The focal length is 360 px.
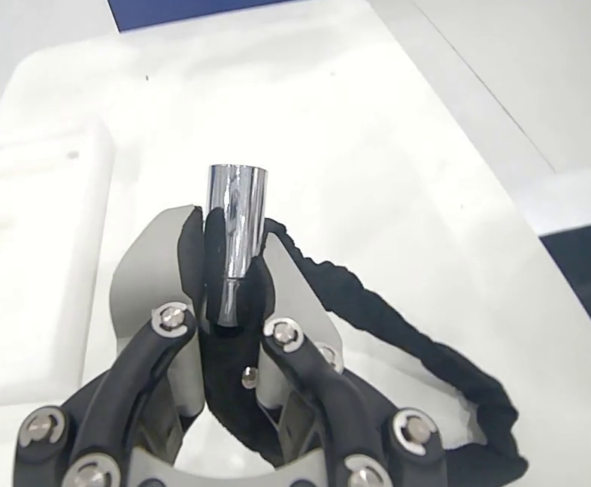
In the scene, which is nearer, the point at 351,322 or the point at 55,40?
the point at 351,322

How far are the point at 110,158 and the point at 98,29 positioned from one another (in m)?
2.019

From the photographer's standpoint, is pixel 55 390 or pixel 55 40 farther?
pixel 55 40

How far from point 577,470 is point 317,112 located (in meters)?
0.396

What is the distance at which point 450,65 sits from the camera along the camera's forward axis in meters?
1.587

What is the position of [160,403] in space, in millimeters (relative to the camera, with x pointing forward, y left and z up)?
(77, 30, -36)

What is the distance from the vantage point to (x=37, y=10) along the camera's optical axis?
200.5 centimetres

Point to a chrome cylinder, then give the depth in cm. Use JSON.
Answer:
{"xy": [237, 231], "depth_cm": 11.6}

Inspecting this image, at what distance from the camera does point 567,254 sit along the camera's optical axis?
692mm

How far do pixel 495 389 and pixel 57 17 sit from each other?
2751 mm

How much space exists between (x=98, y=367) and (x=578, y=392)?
0.353m

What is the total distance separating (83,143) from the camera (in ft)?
1.218

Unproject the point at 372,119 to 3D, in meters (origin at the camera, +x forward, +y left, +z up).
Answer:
(0.436, -0.089, 0.145)

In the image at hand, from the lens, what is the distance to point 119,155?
40.7cm

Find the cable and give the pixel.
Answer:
[410, 343]

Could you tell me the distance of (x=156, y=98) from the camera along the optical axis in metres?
0.471

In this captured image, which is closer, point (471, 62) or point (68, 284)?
point (68, 284)

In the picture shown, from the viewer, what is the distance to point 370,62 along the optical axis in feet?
1.651

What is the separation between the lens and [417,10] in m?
1.848
